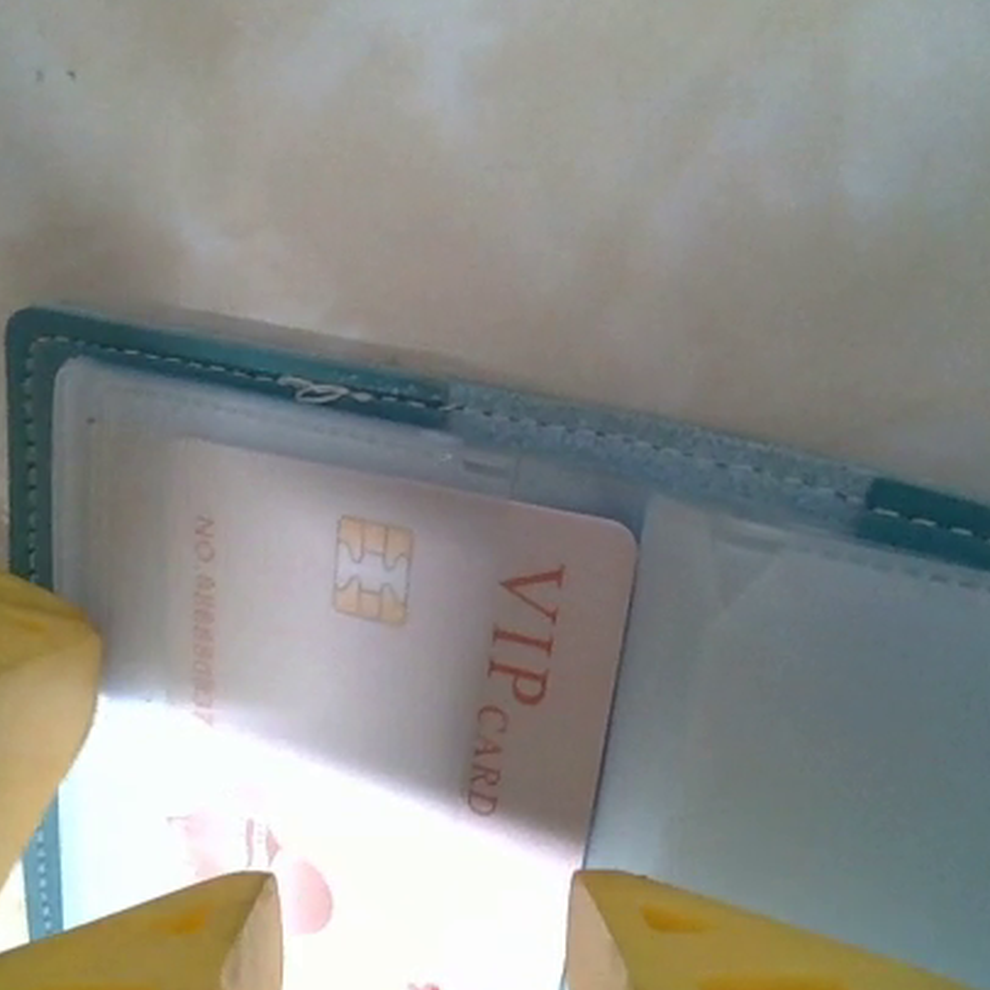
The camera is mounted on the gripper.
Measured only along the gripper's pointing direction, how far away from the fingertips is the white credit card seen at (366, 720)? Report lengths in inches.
1.0
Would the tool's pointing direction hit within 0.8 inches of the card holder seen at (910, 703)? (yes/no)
no
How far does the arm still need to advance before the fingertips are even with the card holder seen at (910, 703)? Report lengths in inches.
0.3
